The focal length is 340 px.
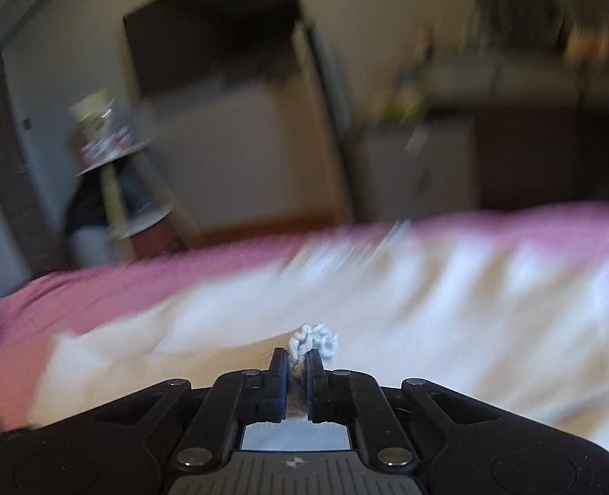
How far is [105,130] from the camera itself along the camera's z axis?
4.974 feet

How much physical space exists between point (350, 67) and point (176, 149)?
1061 millimetres

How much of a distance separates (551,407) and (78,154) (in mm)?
2578

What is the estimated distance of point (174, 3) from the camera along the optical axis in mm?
1333

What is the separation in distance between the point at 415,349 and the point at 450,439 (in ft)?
0.582

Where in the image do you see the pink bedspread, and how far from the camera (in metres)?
(131, 283), 0.441 metres

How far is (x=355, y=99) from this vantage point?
4.607ft

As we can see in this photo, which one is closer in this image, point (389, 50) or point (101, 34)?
point (389, 50)

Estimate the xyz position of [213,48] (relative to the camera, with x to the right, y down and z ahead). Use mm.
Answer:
(-434, -995, 1437)

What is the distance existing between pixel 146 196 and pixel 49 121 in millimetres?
1076

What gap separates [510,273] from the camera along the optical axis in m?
0.254

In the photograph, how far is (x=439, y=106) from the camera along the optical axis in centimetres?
115.6

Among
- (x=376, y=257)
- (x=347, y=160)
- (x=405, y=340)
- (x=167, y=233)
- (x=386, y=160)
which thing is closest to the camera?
(x=405, y=340)

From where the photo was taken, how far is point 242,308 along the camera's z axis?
0.317 metres

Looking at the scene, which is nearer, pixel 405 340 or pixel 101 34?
pixel 405 340

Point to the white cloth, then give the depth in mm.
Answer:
(427,297), 265 mm

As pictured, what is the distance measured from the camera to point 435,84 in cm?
108.9

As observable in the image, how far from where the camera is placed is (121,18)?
144.9 cm

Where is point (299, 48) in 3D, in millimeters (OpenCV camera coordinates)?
(-15, -807, 1213)
